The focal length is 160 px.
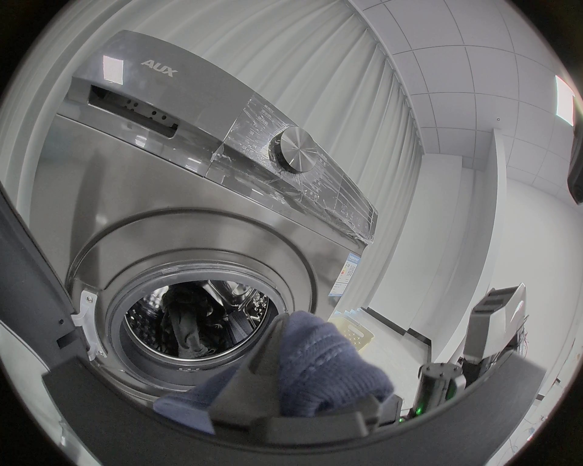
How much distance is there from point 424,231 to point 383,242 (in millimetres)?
804

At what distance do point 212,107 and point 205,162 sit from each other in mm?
59

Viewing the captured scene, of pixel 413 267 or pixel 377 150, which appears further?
pixel 413 267

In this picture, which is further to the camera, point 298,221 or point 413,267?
point 413,267

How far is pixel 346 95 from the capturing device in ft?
2.94

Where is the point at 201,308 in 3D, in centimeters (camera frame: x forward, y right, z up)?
(42.0, -27.9, -23.7)

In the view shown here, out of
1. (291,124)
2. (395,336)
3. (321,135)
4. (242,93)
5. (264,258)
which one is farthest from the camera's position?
(395,336)

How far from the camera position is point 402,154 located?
5.324 ft

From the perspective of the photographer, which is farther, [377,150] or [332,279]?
[377,150]

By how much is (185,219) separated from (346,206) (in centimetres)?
25.3

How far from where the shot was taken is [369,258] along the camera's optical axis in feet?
5.55

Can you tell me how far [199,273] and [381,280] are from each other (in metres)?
2.56

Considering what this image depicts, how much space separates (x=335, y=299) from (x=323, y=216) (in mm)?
232

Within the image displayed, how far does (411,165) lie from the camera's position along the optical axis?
74.50 inches

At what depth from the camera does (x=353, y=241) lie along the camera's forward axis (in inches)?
13.12

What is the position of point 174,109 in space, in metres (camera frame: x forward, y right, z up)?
(0.103, -0.110, 0.117)

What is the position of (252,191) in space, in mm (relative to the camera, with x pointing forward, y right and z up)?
(179, -45, 49)

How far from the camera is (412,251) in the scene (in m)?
1.94

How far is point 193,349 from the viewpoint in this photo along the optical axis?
29.7 centimetres

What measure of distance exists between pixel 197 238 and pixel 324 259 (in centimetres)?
21.8

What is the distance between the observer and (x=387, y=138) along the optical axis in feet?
4.33

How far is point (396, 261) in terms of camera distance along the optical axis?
6.757 ft

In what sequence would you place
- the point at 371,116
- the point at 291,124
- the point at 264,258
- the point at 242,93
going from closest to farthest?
the point at 242,93 → the point at 291,124 → the point at 264,258 → the point at 371,116
